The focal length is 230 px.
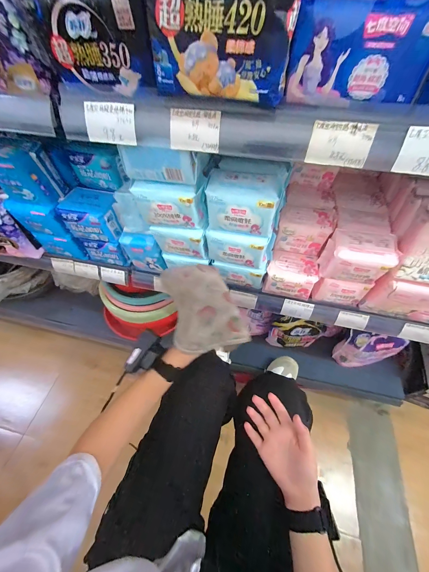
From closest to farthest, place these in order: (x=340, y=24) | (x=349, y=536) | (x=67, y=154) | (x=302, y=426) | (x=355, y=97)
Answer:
(x=340, y=24), (x=355, y=97), (x=302, y=426), (x=67, y=154), (x=349, y=536)

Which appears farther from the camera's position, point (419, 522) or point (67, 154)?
point (419, 522)

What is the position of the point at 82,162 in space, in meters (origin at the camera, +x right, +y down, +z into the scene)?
(-0.275, -0.257, 0.474)

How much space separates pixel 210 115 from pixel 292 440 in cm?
48.4

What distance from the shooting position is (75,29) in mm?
246

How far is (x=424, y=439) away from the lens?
3.069 ft

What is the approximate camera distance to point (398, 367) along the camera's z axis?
2.802ft

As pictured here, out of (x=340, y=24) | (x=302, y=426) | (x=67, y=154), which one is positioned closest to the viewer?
(x=340, y=24)

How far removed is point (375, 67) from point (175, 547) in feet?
2.333

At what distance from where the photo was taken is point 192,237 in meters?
0.439

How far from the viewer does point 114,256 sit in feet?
1.853

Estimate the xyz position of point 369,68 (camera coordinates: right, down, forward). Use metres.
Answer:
(0.164, -0.231, 0.242)

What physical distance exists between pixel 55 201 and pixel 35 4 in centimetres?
31.0

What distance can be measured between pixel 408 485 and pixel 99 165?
61.94 inches

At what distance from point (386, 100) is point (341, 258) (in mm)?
224

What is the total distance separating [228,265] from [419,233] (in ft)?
1.083

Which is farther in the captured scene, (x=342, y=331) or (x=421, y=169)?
(x=342, y=331)

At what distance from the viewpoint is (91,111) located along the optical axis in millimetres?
302

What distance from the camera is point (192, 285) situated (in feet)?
1.269

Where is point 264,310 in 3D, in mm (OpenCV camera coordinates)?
(181, 89, 822)

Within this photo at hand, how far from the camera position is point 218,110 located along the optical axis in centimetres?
27.5

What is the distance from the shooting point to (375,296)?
472 mm

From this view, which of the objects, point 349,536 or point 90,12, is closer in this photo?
point 90,12
